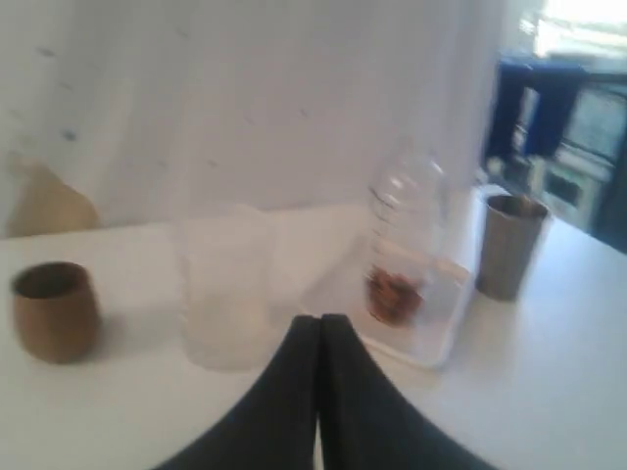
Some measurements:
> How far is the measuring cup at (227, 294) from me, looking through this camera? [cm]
44.4
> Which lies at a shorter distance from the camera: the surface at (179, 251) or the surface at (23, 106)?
surface at (179, 251)
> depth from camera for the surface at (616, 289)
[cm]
69.9
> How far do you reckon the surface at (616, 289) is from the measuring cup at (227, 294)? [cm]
57.6
